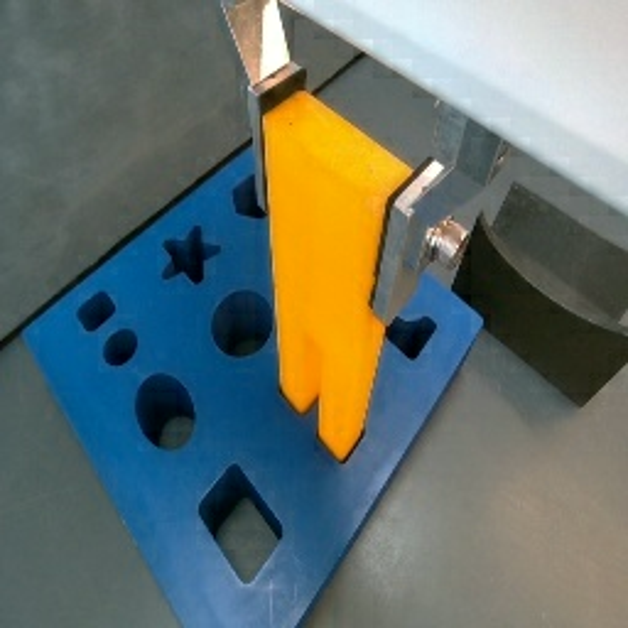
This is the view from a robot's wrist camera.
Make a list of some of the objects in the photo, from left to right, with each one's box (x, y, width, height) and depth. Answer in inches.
blue shape sorting board: [25, 152, 456, 476]; 9.9 in
black curved block: [454, 184, 174, 221]; 13.2 in

